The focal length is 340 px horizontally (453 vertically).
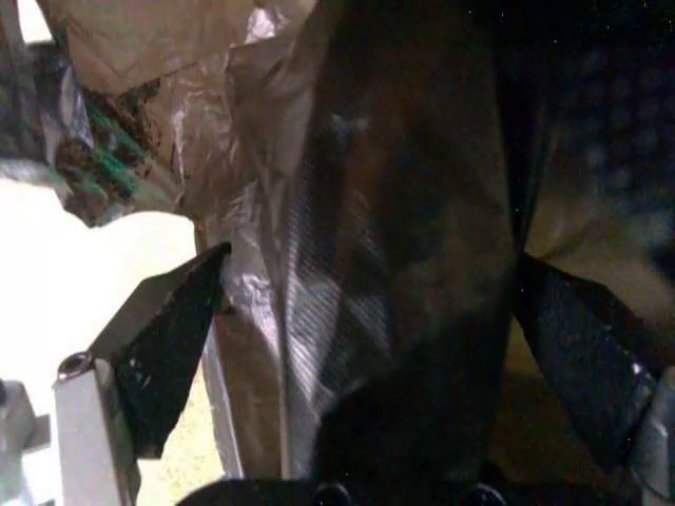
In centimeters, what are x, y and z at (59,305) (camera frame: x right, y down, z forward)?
(-23.9, 3.2, 29.0)

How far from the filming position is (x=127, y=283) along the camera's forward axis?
0.306 meters

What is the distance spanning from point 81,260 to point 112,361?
291mm

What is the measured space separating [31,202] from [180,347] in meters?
0.310

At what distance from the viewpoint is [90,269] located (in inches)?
11.82

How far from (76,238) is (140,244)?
0.173ft

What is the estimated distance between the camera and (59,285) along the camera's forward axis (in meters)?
0.292

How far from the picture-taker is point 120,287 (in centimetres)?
30.4

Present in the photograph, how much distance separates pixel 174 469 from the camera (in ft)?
0.963

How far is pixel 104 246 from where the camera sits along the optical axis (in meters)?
0.306

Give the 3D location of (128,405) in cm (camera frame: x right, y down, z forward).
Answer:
(-4.5, 2.4, 7.3)

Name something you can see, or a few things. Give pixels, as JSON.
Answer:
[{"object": "garbage bag", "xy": [401, 263]}]

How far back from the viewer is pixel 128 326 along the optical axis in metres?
0.080

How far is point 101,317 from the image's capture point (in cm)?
29.6
